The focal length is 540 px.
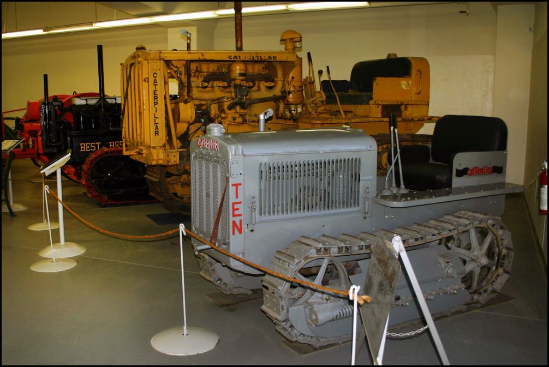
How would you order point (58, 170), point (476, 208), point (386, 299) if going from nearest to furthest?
point (386, 299) < point (476, 208) < point (58, 170)

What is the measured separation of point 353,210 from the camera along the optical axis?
4.48 meters

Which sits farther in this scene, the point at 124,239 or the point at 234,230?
the point at 124,239

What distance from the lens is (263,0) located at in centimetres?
1116

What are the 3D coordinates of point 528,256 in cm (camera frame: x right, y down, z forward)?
(295, 84, 627)

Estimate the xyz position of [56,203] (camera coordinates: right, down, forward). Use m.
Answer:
(-3.83, 0.35, 9.48)

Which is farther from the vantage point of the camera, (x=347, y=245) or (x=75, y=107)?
(x=75, y=107)

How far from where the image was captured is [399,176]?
201 inches

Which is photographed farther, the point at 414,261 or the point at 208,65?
the point at 208,65

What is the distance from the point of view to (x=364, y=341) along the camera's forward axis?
13.2 feet

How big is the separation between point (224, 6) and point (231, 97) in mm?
3892

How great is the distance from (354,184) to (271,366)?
162 cm

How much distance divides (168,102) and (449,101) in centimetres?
624

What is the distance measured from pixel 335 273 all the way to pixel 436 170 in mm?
1406

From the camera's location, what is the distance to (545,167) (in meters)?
4.23

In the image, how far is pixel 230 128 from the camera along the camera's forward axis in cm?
805

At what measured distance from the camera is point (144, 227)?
7727 millimetres

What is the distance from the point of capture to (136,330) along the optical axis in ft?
14.0

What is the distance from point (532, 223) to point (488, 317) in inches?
141

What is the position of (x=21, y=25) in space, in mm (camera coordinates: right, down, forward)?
(-7039, -4394, 14984)

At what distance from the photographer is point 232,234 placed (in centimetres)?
404

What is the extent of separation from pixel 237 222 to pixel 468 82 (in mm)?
8403

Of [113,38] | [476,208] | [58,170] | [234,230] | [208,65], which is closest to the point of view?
[234,230]
